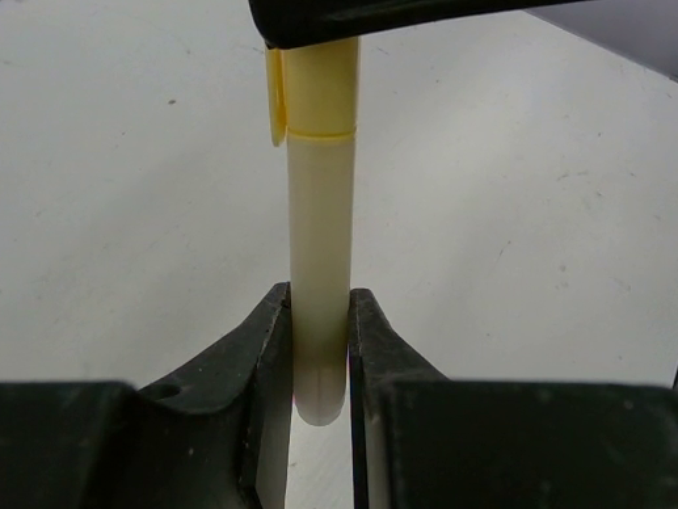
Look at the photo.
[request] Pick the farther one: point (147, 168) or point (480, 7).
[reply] point (147, 168)
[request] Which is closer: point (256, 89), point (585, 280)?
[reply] point (585, 280)
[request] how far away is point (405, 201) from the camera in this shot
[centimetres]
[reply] 44.5 centimeters
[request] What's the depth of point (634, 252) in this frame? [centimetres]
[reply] 44.4 centimeters
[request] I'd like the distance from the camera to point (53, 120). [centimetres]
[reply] 44.8 centimeters
